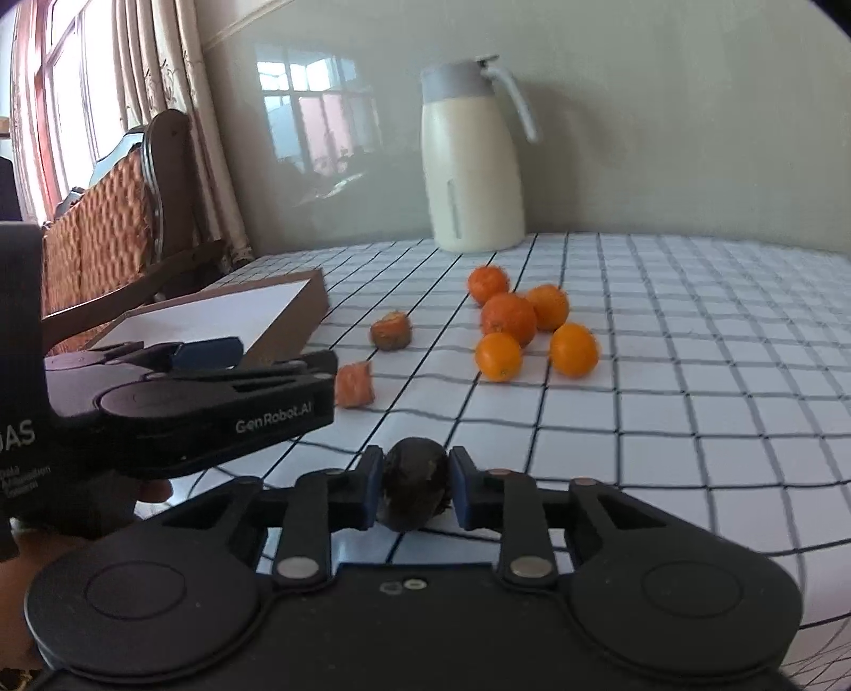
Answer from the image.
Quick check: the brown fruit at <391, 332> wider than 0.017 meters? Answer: yes
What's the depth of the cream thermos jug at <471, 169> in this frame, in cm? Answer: 46.2 centimeters
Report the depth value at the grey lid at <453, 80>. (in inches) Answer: 16.2 inches
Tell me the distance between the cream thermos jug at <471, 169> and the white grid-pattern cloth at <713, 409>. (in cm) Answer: 40.1 centimeters
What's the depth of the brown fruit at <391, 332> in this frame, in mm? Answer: 318 millimeters
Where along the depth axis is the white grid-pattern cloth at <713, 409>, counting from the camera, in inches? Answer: 7.5 inches
